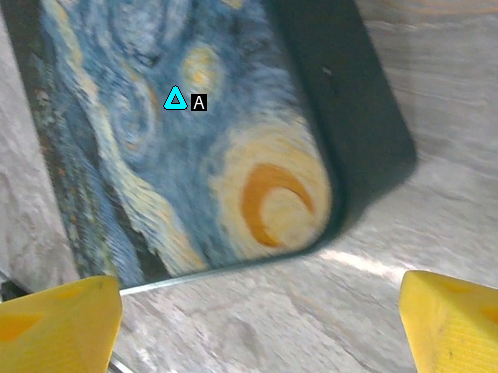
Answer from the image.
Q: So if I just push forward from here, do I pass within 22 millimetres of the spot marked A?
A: nope
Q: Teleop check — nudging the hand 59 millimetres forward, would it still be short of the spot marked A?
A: nope
